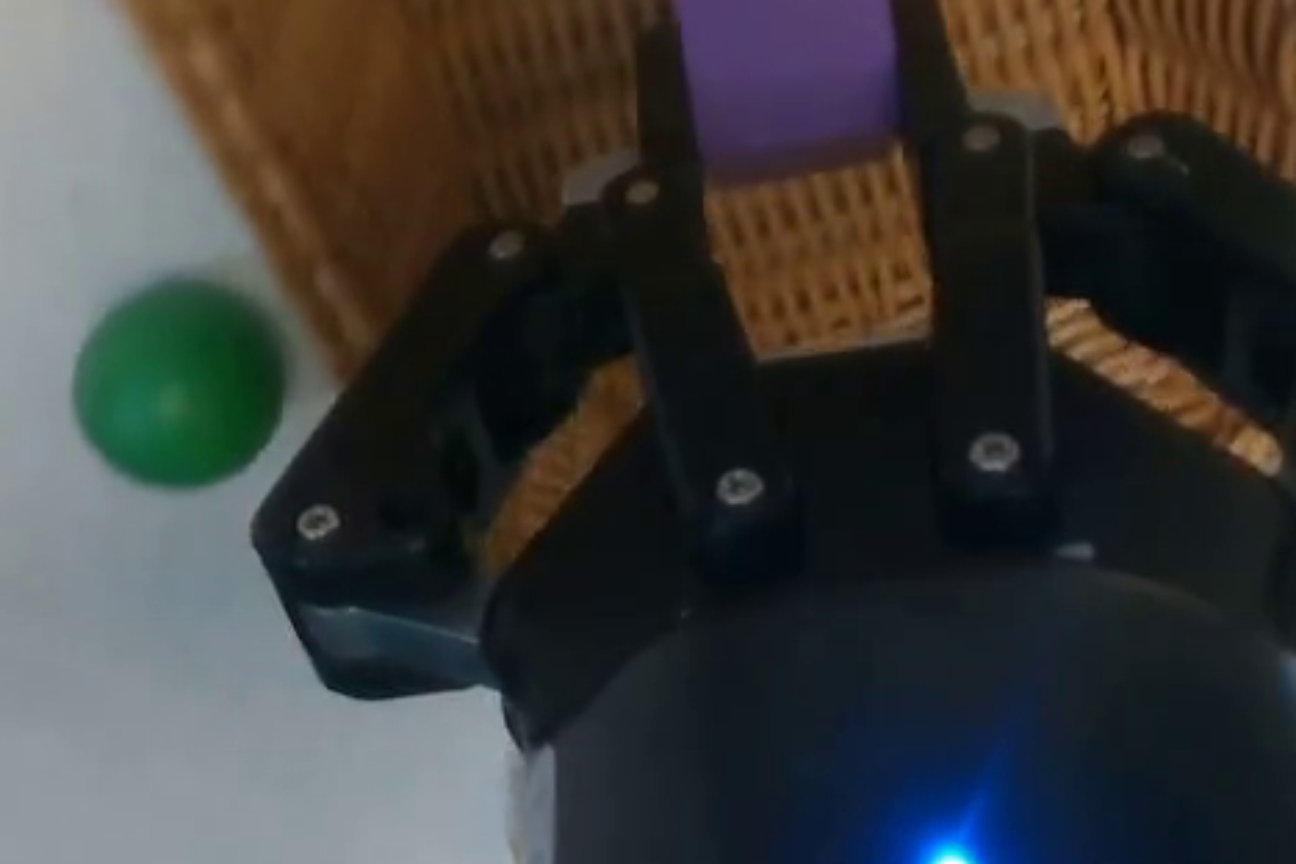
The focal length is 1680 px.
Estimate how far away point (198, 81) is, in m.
0.262
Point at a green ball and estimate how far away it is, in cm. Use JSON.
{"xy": [181, 364], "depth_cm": 34.8}
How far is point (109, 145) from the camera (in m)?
0.350
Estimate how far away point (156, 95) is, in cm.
34.2
